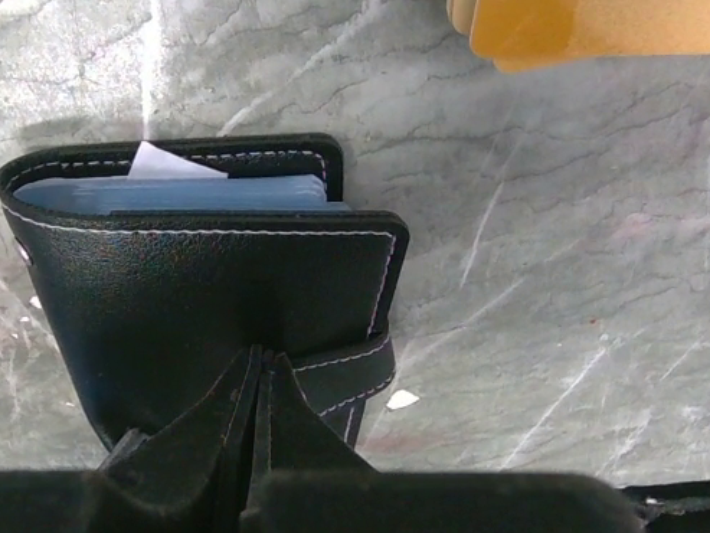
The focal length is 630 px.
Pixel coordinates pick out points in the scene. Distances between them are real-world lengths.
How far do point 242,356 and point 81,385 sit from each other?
0.052m

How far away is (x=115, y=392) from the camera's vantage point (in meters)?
0.156

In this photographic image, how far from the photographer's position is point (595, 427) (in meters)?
0.210

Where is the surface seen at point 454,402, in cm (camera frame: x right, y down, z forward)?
(3.0, 4.2, 19.5)

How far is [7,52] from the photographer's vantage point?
10.9 centimetres

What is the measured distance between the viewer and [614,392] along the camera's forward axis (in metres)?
0.197

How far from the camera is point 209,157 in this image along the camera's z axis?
0.125 m

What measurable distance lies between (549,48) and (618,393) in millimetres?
126

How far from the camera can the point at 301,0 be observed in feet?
0.358

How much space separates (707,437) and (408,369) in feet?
0.363

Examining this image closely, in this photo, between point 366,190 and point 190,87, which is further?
point 366,190

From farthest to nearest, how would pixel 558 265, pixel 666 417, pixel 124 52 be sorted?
pixel 666 417, pixel 558 265, pixel 124 52

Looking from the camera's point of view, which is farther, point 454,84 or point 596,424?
point 596,424

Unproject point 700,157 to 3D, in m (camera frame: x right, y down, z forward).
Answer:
(0.072, -0.023, 0.139)

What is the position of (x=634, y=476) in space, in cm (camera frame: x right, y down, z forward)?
(10.0, 7.6, 23.5)

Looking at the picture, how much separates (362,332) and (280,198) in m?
0.039

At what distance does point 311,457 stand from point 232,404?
0.025 metres

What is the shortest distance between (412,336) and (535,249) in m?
0.040

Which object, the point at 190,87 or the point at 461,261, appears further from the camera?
the point at 461,261

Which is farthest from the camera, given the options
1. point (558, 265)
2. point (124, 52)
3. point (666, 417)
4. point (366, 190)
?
point (666, 417)

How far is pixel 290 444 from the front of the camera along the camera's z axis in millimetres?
86

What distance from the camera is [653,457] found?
225 millimetres

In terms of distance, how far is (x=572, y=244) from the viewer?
15.4 cm
